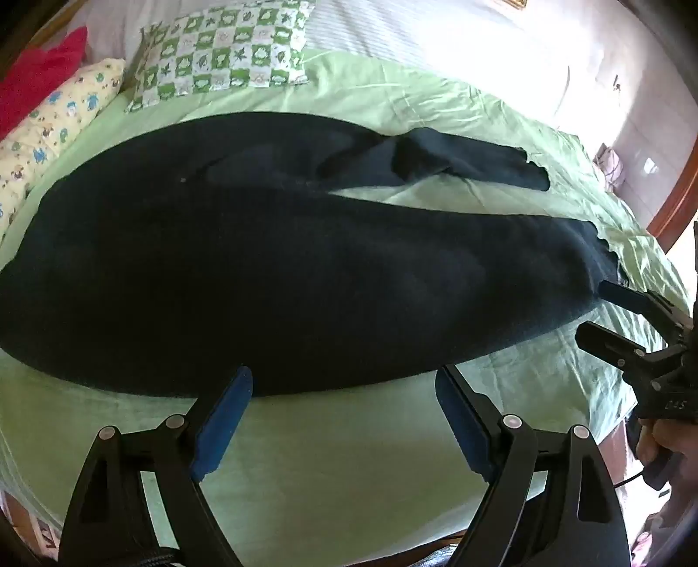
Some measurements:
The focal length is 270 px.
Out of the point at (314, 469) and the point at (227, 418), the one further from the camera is the point at (314, 469).
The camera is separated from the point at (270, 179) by 201 mm.
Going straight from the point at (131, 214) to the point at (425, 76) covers 609 mm.
